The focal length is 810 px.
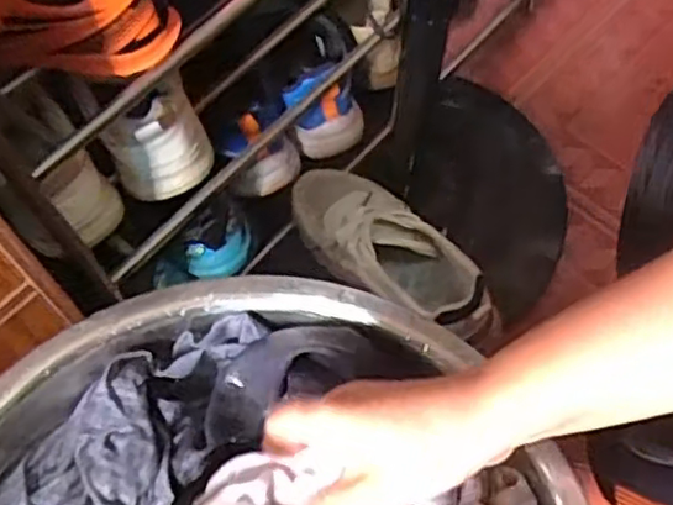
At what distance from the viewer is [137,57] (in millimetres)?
576

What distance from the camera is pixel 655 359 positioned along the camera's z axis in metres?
0.338

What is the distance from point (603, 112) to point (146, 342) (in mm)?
687

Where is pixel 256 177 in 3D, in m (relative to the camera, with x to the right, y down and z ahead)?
(-0.081, -0.077, 0.833)

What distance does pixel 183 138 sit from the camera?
26.21 inches

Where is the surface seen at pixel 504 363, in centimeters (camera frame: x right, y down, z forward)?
(7.3, 4.8, 34.8)

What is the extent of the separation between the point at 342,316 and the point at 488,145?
58.5 cm

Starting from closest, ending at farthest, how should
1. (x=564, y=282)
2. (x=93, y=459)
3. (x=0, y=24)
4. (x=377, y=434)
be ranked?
(x=377, y=434) → (x=93, y=459) → (x=0, y=24) → (x=564, y=282)

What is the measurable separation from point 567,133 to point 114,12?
23.60 inches

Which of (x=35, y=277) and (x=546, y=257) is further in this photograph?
(x=546, y=257)

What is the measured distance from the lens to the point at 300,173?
34.16 inches

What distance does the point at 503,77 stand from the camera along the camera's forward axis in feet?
3.378

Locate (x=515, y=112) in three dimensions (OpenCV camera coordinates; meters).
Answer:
(0.224, -0.174, 0.999)

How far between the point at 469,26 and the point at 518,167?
0.636 ft

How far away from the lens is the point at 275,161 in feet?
2.744

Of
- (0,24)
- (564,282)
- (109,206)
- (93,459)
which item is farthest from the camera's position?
(564,282)

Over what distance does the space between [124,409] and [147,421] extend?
0.049 ft

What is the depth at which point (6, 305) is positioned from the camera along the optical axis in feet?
1.834

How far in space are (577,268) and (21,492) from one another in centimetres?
59.2

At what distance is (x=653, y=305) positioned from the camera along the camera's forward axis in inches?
13.12

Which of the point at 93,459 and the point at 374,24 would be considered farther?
the point at 374,24

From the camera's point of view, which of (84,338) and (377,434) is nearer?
(377,434)

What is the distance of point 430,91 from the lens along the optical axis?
0.980 metres
